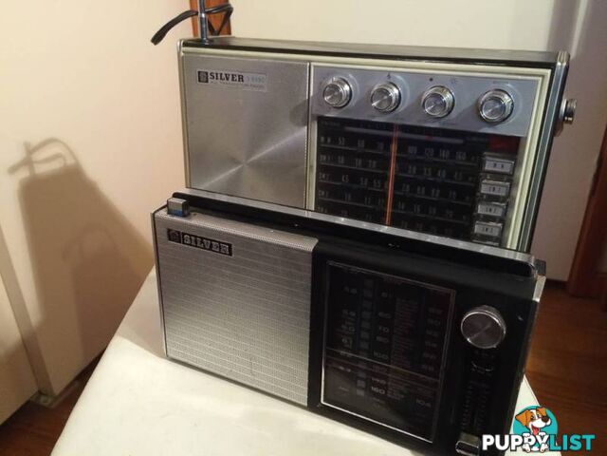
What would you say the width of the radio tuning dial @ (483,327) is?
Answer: 0.027 m
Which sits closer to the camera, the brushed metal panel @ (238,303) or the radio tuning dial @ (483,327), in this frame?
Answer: the radio tuning dial
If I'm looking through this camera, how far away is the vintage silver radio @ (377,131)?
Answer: 0.641 m
